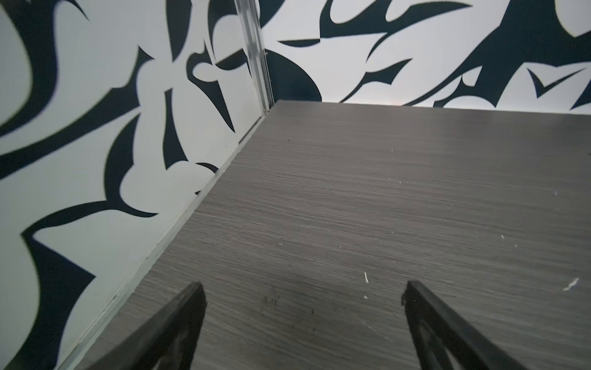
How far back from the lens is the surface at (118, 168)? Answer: 0.265 m
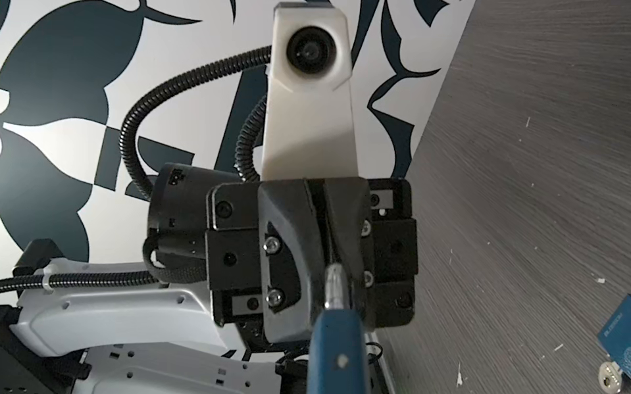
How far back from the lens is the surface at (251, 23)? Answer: 0.670 m
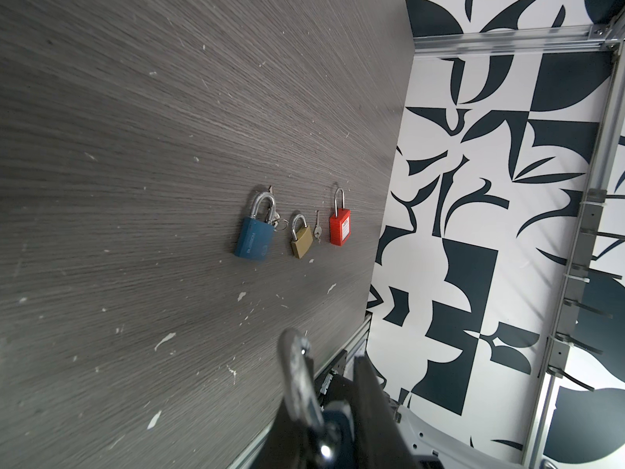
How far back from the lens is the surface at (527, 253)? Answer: 0.606 m
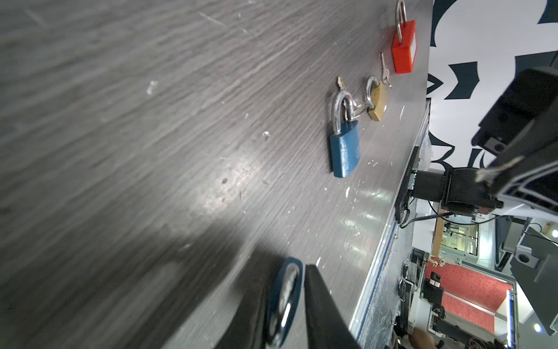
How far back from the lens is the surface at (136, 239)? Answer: 0.066 m
